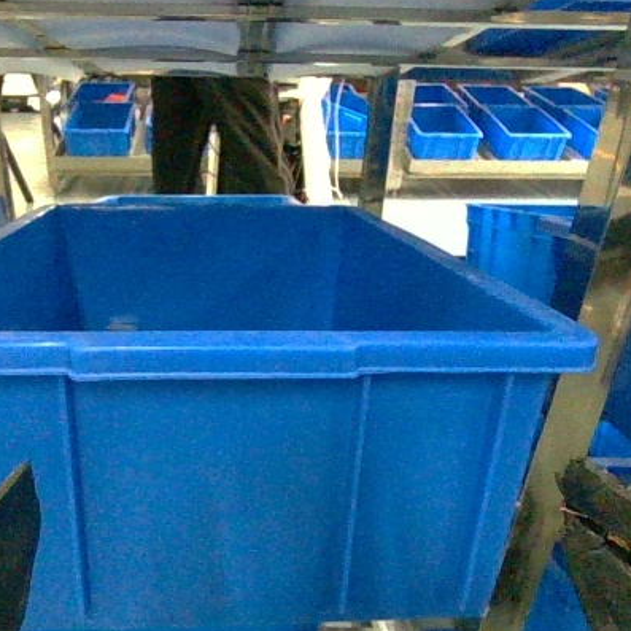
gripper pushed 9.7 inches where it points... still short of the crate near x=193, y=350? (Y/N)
N
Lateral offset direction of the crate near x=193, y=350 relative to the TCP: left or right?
Left
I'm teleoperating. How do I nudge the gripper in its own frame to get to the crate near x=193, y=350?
Left: 1.0 inches, down: 2.4 inches and forward: 6.2 inches
